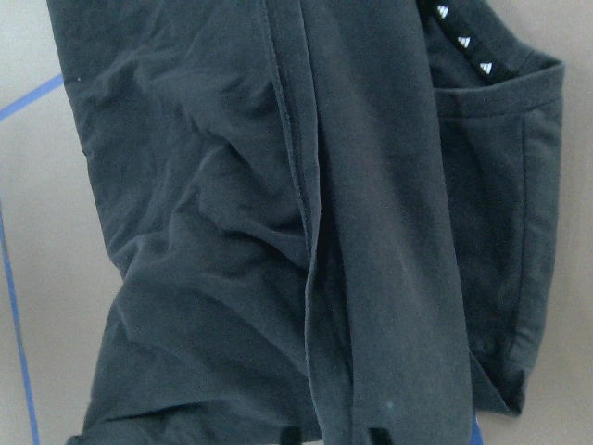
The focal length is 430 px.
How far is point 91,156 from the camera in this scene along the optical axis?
341mm

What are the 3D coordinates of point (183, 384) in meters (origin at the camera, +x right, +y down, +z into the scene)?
(-0.068, 0.097, 0.255)

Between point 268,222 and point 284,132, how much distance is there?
2.16 inches

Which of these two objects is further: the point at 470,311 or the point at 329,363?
the point at 470,311

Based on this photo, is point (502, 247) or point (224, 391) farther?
point (224, 391)

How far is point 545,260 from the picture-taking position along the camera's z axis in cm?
20.8

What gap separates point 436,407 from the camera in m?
0.176

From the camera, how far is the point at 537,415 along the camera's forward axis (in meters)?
0.215

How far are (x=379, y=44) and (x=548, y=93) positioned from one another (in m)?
0.089

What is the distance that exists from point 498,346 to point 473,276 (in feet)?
0.122

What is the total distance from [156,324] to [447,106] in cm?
20.8

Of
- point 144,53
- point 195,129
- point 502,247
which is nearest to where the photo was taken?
point 502,247

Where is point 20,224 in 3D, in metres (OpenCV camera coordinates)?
(-0.261, 0.004, 0.404)

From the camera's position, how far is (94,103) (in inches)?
13.45

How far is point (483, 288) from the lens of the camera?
0.223 metres

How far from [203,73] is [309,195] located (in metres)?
0.129

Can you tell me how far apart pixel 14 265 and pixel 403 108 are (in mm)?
388

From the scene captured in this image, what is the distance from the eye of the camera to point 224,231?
0.878ft

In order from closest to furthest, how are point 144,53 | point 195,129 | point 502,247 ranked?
1. point 502,247
2. point 195,129
3. point 144,53

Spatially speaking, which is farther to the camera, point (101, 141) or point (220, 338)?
point (101, 141)

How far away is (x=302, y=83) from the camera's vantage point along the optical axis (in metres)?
0.243

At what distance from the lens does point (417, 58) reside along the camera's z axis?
0.229 m

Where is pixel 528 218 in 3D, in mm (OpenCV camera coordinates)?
(113, -1, 210)
